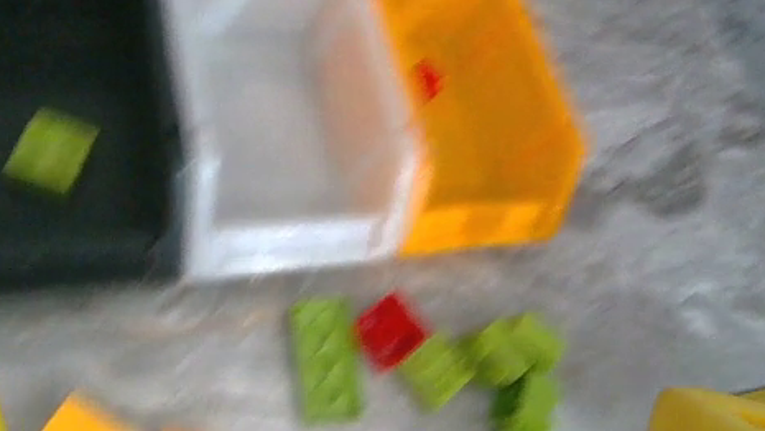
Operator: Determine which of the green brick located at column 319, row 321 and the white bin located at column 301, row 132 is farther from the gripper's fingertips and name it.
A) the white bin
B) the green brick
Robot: A
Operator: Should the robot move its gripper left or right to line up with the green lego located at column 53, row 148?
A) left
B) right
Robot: A
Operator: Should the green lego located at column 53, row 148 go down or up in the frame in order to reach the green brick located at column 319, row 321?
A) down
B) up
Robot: A
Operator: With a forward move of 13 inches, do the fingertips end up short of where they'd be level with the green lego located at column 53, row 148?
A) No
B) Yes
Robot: A
